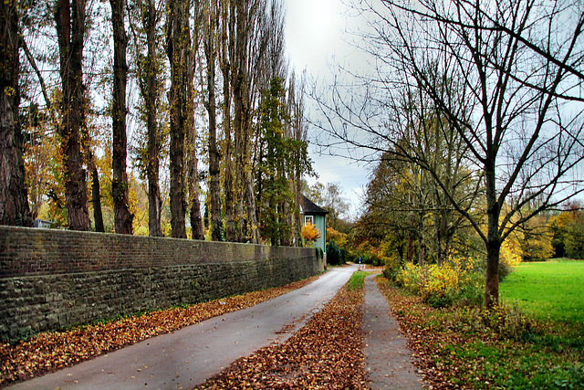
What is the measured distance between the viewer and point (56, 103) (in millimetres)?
11836

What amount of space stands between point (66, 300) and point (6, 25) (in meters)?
6.55

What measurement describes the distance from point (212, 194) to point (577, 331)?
1451 centimetres

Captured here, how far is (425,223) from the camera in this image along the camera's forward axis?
920 inches

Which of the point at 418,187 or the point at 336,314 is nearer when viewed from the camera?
the point at 336,314

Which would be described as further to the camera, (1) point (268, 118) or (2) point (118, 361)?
(1) point (268, 118)

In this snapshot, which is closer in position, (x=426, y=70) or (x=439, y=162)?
(x=426, y=70)

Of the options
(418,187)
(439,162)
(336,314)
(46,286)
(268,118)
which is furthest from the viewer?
(268,118)

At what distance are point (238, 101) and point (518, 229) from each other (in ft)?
49.8

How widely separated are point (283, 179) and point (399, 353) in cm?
2007

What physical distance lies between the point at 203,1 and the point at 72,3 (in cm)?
778

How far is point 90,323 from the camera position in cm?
876

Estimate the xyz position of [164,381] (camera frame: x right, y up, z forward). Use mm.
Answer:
(-1725, -2522, 5480)

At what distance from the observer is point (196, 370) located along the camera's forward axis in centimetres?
600

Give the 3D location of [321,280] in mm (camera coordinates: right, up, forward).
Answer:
(2262, -6541, 30844)

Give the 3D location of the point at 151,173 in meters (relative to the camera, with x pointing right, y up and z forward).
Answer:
(-5.62, 0.84, 16.22)

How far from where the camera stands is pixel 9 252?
704 cm

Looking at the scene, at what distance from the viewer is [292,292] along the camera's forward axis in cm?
2044

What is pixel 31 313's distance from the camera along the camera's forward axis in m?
7.27

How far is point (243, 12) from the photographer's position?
21.5 m

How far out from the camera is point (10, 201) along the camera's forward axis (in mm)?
9109

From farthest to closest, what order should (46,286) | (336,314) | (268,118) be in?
(268,118) → (336,314) → (46,286)

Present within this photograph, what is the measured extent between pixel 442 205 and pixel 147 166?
11227 mm
